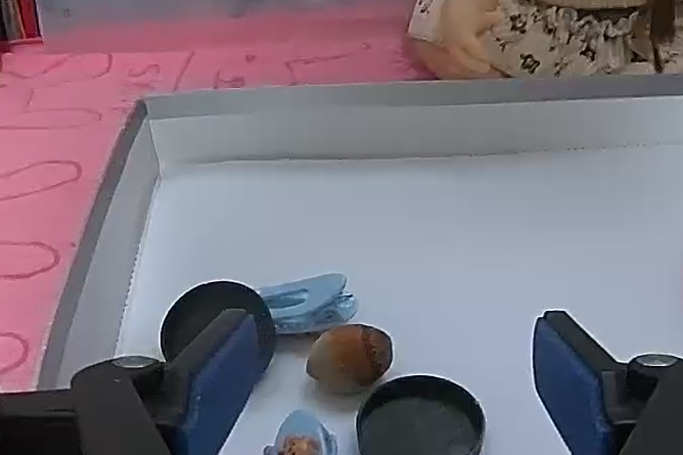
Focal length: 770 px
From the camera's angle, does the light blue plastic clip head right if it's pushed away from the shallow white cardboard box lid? no
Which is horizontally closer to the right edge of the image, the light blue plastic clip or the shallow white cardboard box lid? the shallow white cardboard box lid
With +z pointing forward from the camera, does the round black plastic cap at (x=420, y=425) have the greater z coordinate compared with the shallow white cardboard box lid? no
